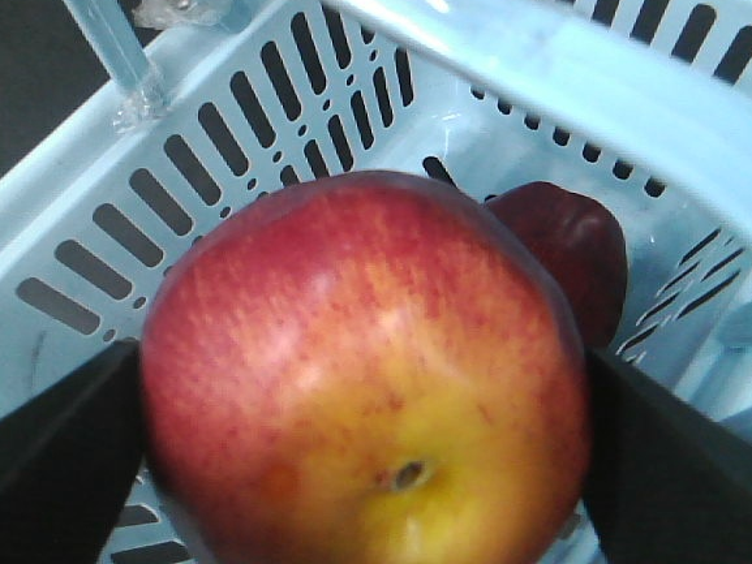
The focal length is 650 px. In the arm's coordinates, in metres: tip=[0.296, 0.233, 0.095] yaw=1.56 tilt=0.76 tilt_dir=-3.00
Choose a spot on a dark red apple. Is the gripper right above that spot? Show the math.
Dark red apple: pixel (571, 252)
Where the gripper would land: (365, 393)
Gap right in the image ~ 0.063 m
Gap up in the image ~ 0.068 m
Image right, in the arm's axes = (cos(yaw), sin(yaw)) = (cos(1.56), sin(1.56)) = (0.011, 1.000)
Image up, in the arm's axes = (-sin(yaw), cos(yaw)) = (-1.000, 0.011)
Move = gap right * image right + gap up * image up = 0.063 * (0.011, 1.000) + 0.068 * (-1.000, 0.011) = (-0.067, 0.064) m
Target = tip + move = (0.296, 0.233) + (-0.067, 0.064) = (0.229, 0.297) m
Length of the move = sqrt((-0.067)**2 + 0.064**2) = 0.093 m
Lined up (within 0.02 m)? 0.093 >= 0.02, so no
